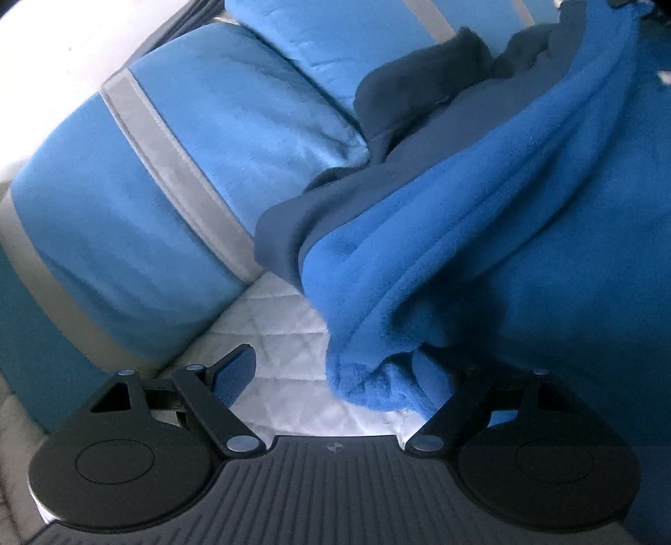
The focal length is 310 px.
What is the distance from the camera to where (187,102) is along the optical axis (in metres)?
0.29

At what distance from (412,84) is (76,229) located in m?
0.42

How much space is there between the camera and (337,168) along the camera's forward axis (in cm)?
33.0

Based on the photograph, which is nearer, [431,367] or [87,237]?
[431,367]

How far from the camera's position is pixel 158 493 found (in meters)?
0.04

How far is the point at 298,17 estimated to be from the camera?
29.0cm

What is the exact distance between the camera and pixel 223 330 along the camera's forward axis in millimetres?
359

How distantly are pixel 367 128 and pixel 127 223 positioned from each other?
0.29 metres

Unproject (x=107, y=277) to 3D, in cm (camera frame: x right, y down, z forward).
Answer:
(-27.1, -0.6, 29.9)

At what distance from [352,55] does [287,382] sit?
0.38 meters

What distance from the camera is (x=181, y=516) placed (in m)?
0.04

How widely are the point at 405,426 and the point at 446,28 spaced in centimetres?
47.9

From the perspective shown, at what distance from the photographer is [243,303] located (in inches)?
14.46

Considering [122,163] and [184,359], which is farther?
[184,359]

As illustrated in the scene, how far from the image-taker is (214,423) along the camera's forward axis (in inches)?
2.63

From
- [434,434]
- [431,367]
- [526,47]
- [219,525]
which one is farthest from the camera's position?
[526,47]

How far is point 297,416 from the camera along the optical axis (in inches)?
8.81

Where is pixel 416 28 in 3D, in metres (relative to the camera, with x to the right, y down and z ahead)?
(0.107, -0.343, 0.307)

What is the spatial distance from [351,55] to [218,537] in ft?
1.42

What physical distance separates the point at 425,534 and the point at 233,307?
1.205ft

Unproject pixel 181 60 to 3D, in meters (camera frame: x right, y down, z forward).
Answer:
(-0.195, -0.279, 0.283)

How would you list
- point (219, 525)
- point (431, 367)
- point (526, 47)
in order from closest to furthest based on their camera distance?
point (219, 525) → point (431, 367) → point (526, 47)

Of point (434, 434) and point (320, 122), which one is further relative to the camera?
point (320, 122)
